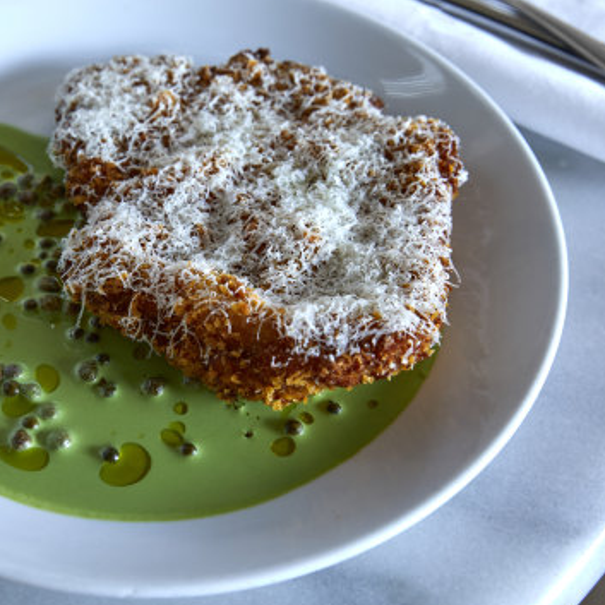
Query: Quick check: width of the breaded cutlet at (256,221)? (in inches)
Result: 5.5
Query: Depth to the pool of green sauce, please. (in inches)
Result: 16.5
